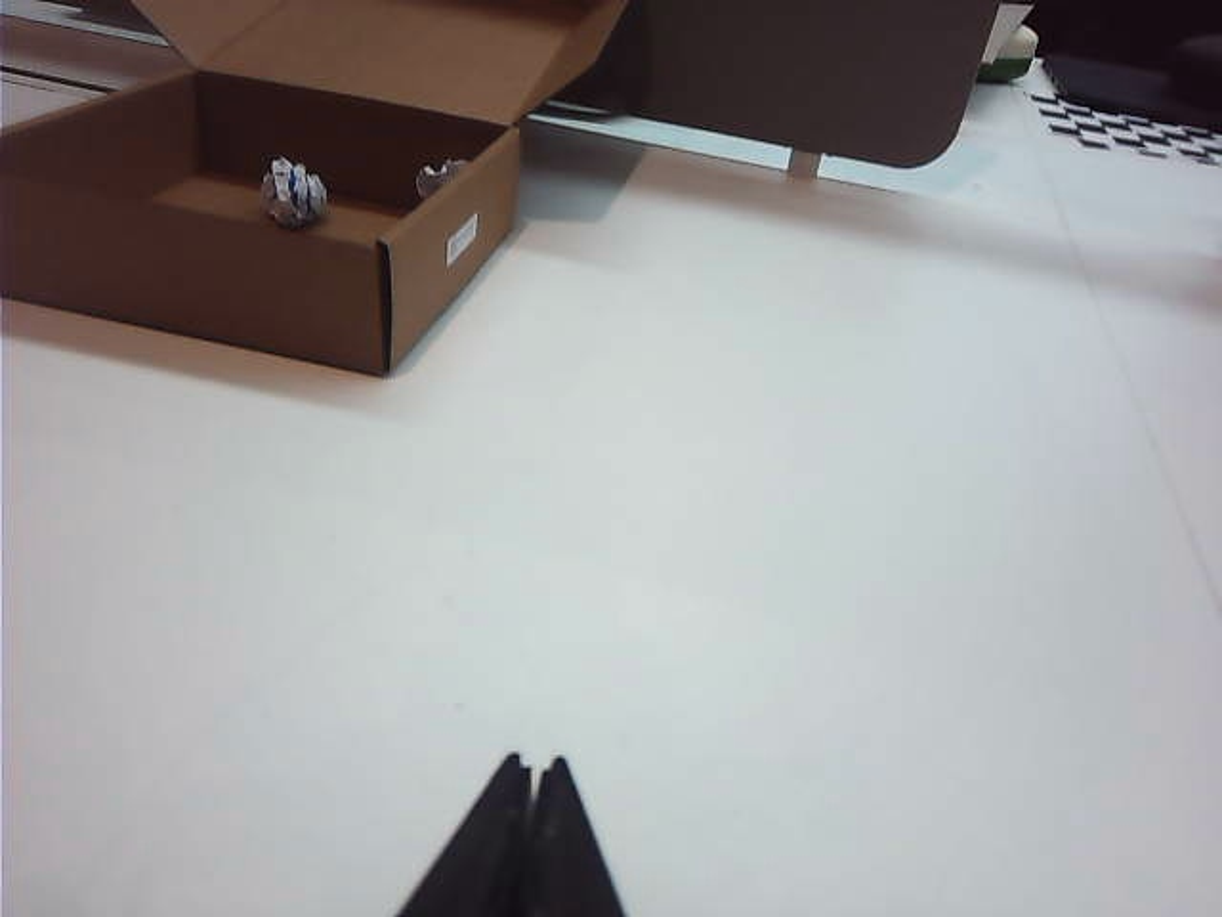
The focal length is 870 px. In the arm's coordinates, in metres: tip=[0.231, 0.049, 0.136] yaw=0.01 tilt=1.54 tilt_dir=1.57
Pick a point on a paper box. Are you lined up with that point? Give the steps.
Paper box: at (212, 285)
Spot straight below the gripper: below the picture
Offset right in the picture ≈ -0.160 m
Offset up in the picture ≈ 0.285 m
Picture right, in the arm's axes = (cos(yaw), sin(yaw)) = (cos(0.01), sin(0.01)) = (1.000, 0.010)
Picture up, in the arm's axes = (-sin(yaw), cos(yaw)) = (-0.010, 1.000)
Move = offset right × picture right + offset up × picture up = -0.160 × (1.000, 0.010) + 0.285 × (-0.010, 1.000) = (-0.163, 0.283) m
Goal = tip + move = (0.231, 0.049) + (-0.163, 0.283) = (0.068, 0.332) m
Length of the move = √((-0.163)² + 0.283²) = 0.327 m
Lined up (within 0.02 m)? 0.327 ≥ 0.02, so no
